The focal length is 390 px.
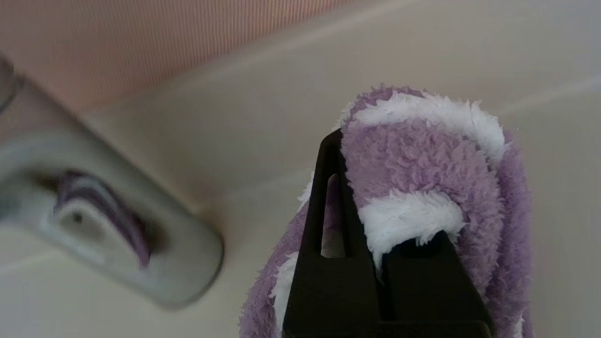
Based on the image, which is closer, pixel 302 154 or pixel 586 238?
pixel 586 238

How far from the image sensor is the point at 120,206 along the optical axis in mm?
171

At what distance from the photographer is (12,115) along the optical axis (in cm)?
13.5

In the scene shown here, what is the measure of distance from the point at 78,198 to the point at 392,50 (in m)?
0.155

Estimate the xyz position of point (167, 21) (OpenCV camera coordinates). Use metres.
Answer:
(-0.087, -0.097, 0.255)

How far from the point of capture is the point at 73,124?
0.499 feet

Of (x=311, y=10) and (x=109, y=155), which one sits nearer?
(x=109, y=155)

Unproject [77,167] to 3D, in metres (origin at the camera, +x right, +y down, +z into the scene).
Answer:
(-0.085, -0.001, 0.153)

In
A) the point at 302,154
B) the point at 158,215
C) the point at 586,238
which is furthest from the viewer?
the point at 302,154

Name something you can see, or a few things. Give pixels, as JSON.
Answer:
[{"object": "striped terry towel", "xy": [419, 177]}]

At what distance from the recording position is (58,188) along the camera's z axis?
152 mm

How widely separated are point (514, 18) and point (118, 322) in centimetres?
27.1

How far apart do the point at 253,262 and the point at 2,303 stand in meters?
0.215

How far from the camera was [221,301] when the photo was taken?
21.0cm

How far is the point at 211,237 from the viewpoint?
8.40 inches

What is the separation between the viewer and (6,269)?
12.70 inches

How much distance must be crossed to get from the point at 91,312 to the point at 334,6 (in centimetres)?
23.7

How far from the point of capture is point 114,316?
0.239m
